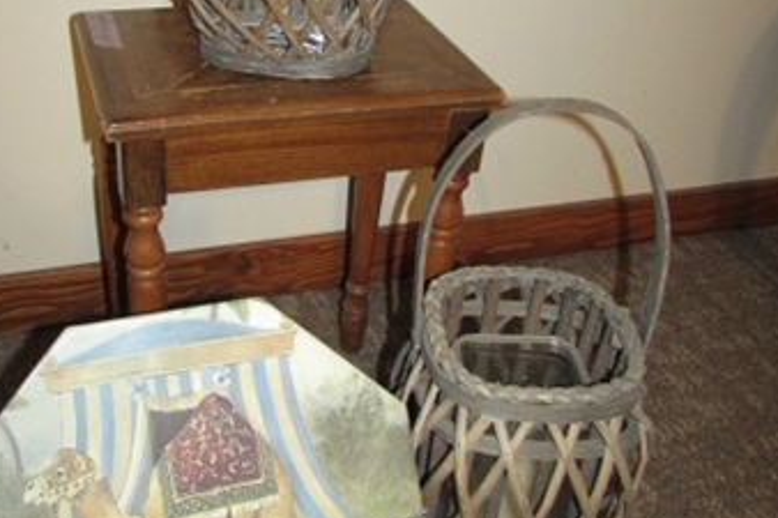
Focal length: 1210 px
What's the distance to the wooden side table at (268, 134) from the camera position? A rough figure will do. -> 957 mm
